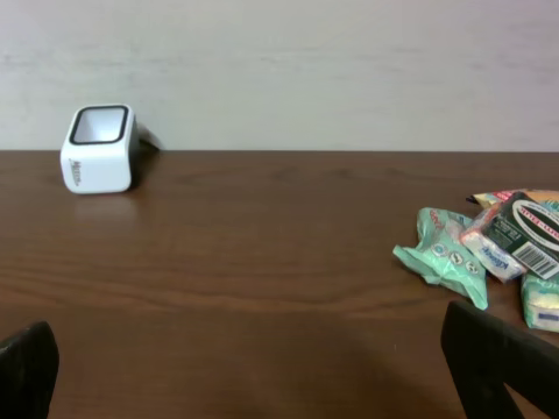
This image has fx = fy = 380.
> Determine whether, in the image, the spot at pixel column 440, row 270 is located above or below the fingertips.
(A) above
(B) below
A
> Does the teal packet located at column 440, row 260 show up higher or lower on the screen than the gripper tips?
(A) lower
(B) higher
B
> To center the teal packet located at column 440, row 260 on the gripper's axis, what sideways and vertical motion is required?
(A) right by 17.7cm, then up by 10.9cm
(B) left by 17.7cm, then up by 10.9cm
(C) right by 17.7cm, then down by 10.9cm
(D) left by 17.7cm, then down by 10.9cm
C
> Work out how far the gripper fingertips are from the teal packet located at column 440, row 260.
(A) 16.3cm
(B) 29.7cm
B
